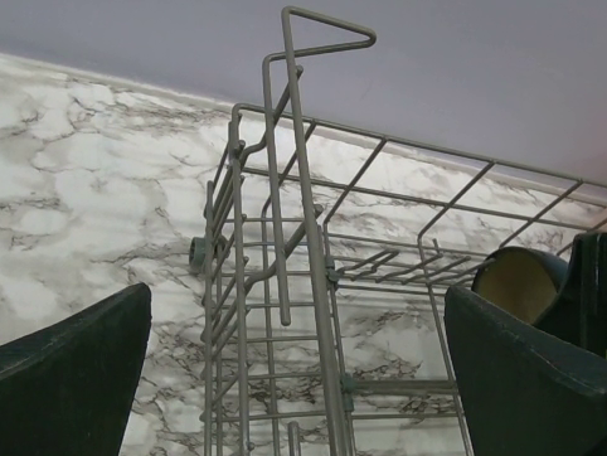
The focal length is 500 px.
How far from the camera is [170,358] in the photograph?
1.308 feet

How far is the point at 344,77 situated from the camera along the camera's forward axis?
0.575 m

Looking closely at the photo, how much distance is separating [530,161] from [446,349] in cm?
35.7

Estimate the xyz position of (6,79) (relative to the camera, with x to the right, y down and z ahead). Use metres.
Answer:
(-0.294, -0.147, 0.496)

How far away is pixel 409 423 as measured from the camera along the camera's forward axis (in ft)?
1.444

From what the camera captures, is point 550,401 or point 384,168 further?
point 384,168

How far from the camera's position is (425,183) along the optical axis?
25.21 inches

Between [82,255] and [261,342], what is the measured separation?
6.66 inches

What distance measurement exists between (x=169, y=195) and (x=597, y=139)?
58.9 cm

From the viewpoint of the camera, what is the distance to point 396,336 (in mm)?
488

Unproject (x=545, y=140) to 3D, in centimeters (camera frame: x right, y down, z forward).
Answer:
(33.9, -12.2, 67.9)

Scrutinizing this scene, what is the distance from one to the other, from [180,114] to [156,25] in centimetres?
9.3

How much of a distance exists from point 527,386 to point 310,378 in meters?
0.359

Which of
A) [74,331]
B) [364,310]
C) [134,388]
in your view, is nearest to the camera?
[74,331]

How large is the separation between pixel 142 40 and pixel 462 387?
505mm

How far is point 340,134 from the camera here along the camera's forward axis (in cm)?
62.4

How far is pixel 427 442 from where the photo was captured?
436mm

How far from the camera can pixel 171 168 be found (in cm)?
50.7

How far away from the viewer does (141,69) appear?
550 mm

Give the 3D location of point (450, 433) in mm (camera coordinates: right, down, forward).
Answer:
(136, 191, 448)

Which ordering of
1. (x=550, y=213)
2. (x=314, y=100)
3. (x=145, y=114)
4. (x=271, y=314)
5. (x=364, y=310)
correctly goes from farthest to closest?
(x=550, y=213)
(x=314, y=100)
(x=145, y=114)
(x=364, y=310)
(x=271, y=314)

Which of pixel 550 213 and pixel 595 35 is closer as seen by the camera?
pixel 595 35

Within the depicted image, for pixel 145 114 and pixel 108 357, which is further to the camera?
pixel 145 114
